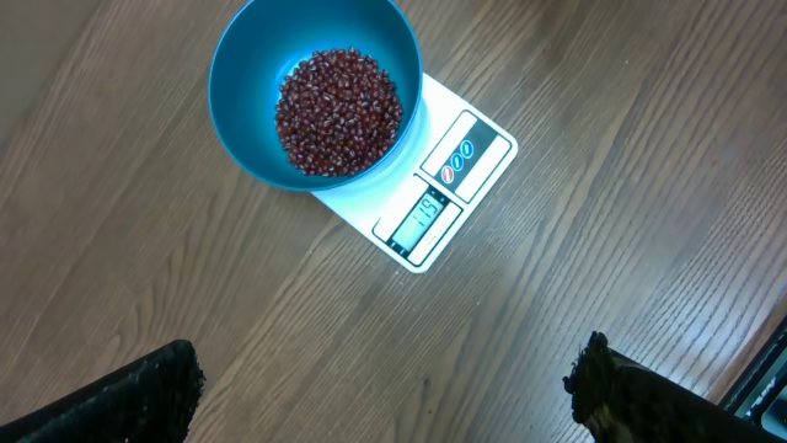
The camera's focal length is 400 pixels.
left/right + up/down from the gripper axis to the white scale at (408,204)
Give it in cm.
The gripper should go 1.2 centimetres to the right and 7.4 centimetres down.
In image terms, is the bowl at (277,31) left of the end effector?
Yes
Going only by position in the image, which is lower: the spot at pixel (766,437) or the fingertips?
In the image, the spot at pixel (766,437) appears lower than the fingertips.
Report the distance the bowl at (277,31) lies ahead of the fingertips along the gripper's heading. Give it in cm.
Around 30.2 centimetres to go.
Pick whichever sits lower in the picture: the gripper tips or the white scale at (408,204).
The gripper tips are lower in the picture.
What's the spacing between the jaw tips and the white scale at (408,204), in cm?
The white scale at (408,204) is 27.3 centimetres away.
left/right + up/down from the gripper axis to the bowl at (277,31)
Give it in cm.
Aligning the claw with the bowl at (277,31) in the gripper frame takes 10.0 centimetres to the left and 6.9 centimetres up.
